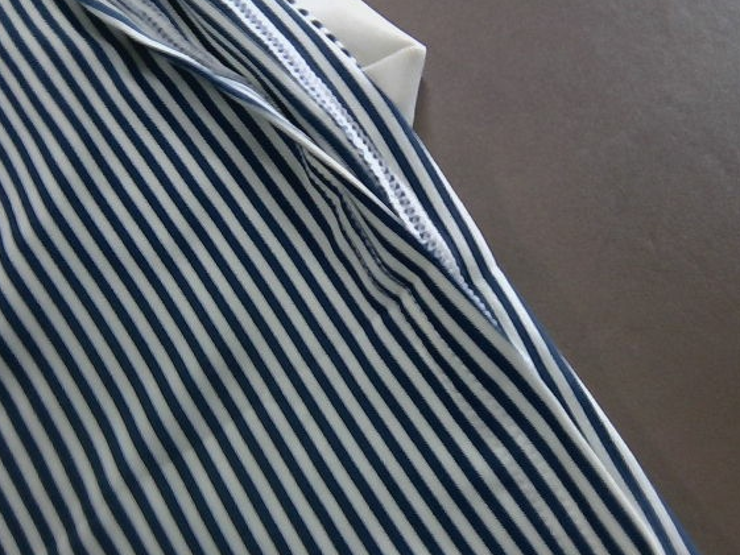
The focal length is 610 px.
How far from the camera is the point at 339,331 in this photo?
0.562 ft

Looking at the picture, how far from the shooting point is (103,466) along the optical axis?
0.16m

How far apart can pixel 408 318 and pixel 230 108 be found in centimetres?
8.8

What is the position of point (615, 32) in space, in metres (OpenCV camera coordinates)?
(0.083, -0.083, 0.209)

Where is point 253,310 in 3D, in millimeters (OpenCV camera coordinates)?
(-33, 9, 174)

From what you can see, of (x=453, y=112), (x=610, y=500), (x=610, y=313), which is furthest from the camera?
(x=453, y=112)

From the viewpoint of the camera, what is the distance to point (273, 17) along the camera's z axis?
0.20m

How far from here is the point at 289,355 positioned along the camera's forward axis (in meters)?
0.17

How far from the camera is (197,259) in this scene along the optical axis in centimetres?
17.9

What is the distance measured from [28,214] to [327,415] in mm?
109

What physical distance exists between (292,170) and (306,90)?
2.4 centimetres

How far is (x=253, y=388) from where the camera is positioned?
0.546 ft

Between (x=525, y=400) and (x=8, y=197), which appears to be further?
(x=8, y=197)

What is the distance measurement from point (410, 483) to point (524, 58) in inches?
5.59

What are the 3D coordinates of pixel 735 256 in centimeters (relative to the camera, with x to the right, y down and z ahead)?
(11.0, -0.6, 18.3)

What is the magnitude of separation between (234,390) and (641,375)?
114mm

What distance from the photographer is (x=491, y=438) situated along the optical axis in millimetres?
159

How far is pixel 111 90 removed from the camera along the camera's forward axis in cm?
19.8

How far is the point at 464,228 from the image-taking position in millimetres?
174

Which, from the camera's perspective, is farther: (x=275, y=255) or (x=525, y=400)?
(x=275, y=255)

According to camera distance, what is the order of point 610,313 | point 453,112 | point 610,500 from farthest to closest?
point 453,112 > point 610,313 > point 610,500

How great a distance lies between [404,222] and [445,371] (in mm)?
42

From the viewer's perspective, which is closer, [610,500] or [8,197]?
[610,500]
